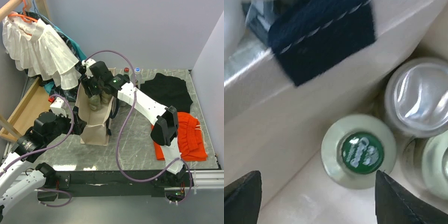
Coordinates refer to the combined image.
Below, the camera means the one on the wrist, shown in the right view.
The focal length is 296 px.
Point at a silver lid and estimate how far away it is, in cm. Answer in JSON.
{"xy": [426, 98], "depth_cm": 20.0}
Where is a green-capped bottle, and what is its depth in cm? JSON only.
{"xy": [359, 152], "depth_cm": 18.2}
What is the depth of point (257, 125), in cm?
14.8
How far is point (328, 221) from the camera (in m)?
0.349
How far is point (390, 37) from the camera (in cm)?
13.1
